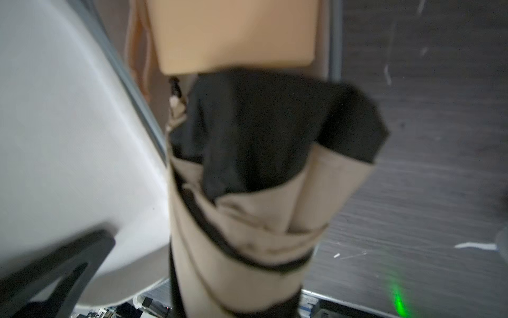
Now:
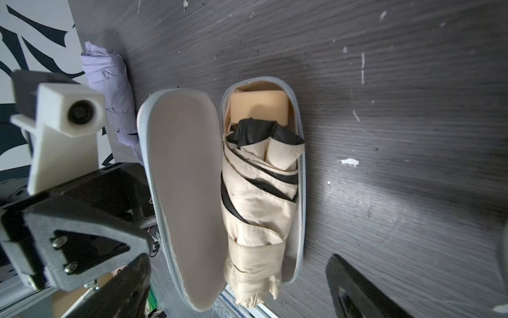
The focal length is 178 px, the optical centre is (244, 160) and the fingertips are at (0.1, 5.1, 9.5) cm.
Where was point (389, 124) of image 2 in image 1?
[435, 88]
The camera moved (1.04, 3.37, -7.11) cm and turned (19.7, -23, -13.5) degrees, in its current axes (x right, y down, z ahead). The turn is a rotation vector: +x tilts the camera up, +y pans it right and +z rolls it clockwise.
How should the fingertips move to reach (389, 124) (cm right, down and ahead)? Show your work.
Same point in image 1: (435, 88)
Lens distortion: small
With the camera's turn undone = (435, 88) rotated by (-19.7, 23, 13.5) degrees = (722, 217)
Disparity in x = 722 - 389 = 333 px
Pixels from centre = 722 - 244 = 478 px
Depth = (focal length · move right - pixels from centre · move ahead) / disparity = (178 · 1.04 - 478 · (-7.11)) / 333 = (185.12 - (-3398.58)) / 333 = 3583.7 / 333 = 10.8 cm
Right of the camera = (x - centre x) · depth / focal length = (389 - 244) · 10.8 / 178 = 8.8 cm
Down from the camera = (y - centre y) · depth / focal length = (124 - 160) · 10.8 / 178 = -2.2 cm
Offset = (right, down, depth) - fingertips = (8.8, -2.2, 10.8) - (0.1, 5.1, 9.5) = (8.7, -7.3, 1.3) cm
Between the fingers? no
